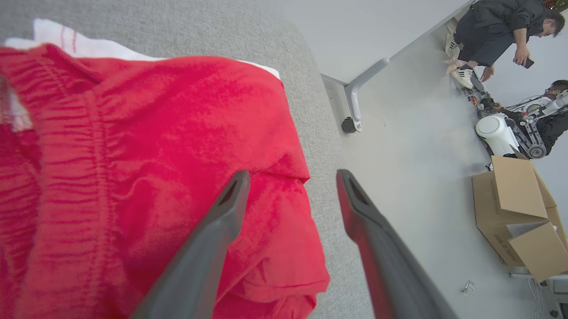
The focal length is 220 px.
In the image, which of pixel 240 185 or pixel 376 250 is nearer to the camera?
pixel 376 250

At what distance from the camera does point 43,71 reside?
0.268 ft

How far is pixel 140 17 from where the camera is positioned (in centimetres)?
14.5

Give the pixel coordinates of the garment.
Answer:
(133, 168)

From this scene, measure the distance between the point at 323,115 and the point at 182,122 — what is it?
164 millimetres

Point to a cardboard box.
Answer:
[519, 212]

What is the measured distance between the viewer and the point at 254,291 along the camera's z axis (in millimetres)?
106

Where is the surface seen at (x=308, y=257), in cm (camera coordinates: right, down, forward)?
(1.5, 6.0, 13.2)

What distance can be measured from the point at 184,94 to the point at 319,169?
0.133 meters

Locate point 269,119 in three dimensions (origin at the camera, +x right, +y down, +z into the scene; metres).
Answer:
(-0.008, -0.023, 0.130)

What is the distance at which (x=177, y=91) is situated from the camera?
10.6cm

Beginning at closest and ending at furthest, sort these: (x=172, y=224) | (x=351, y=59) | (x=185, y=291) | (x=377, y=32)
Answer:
(x=185, y=291), (x=172, y=224), (x=377, y=32), (x=351, y=59)

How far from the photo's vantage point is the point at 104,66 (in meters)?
0.095

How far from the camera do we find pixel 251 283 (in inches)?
4.17

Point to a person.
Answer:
(501, 26)

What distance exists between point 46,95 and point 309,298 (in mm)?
161

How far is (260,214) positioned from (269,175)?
25mm

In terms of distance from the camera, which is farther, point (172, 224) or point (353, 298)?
point (353, 298)

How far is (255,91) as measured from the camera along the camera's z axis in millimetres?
128

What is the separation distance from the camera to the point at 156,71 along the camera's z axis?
0.331 feet

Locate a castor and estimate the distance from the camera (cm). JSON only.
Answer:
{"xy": [349, 125], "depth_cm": 85.1}
